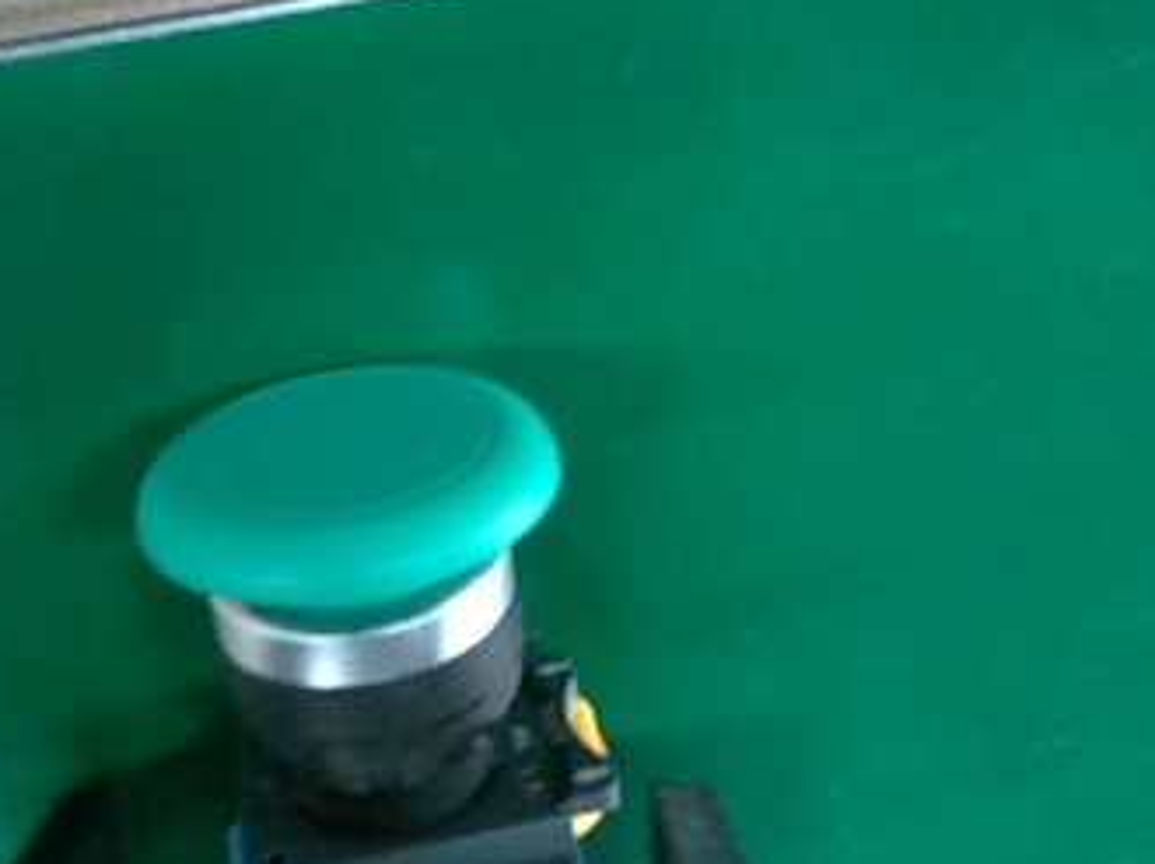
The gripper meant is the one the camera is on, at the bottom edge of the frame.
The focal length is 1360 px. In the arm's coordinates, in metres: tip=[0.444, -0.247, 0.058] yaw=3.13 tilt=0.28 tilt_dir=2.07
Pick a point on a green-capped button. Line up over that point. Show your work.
Green-capped button: pixel (344, 494)
Going straight down, the gripper lands at: (391, 849)
Error right in the picture ≈ -0.004 m
Error up in the picture ≈ 0.056 m
Picture right, in the arm's axes = (cos(yaw), sin(yaw)) = (cos(3.13), sin(3.13)) = (-1.000, 0.012)
Picture up, in the arm's axes = (-sin(yaw), cos(yaw)) = (-0.012, -1.000)
Move = error right × picture right + error up × picture up = -0.004 × (-1.000, 0.012) + 0.056 × (-0.012, -1.000) = (0.003, -0.056) m
Target = tip + move = (0.444, -0.247) + (0.003, -0.056) = (0.447, -0.303) m
Distance to move = √(0.003² + (-0.056)²) = 0.056 m
Lined up already (within 0.02 m)? 0.056 ≥ 0.02, so no
